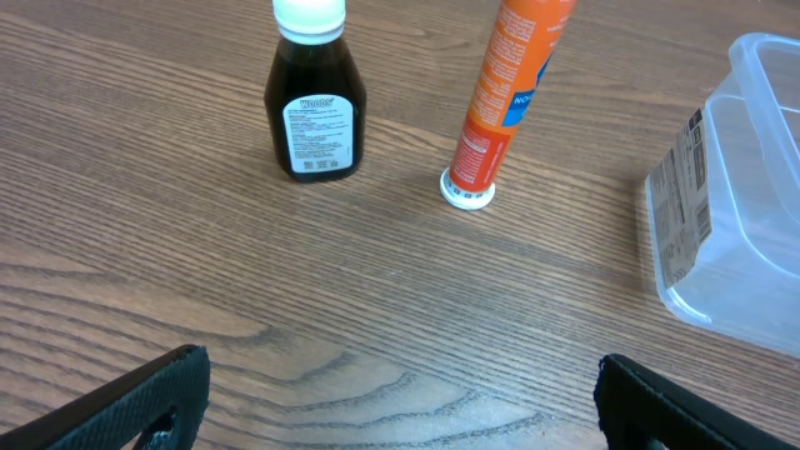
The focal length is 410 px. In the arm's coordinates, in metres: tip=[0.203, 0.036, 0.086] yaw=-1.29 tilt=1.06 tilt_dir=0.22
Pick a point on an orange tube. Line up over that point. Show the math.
Orange tube: pixel (503, 93)
Going straight down, the gripper lands at: (372, 430)
Error right in the picture ≈ 0.046 m
Error up in the picture ≈ 0.126 m
Picture right, in the arm's axes = (cos(yaw), sin(yaw)) = (cos(-1.29), sin(-1.29)) = (0.277, -0.961)
Picture up, in the arm's axes = (-sin(yaw), cos(yaw)) = (0.961, 0.277)
Move = error right · picture right + error up · picture up = 0.046 · (0.277, -0.961) + 0.126 · (0.961, 0.277) = (0.134, -0.009) m
Goal = tip + move = (0.203, 0.036) + (0.134, -0.009) = (0.337, 0.027) m
Distance to move = √(0.134² + (-0.009)²) = 0.134 m
Already lined up (within 0.02 m)? 0.134 ≥ 0.02, so no
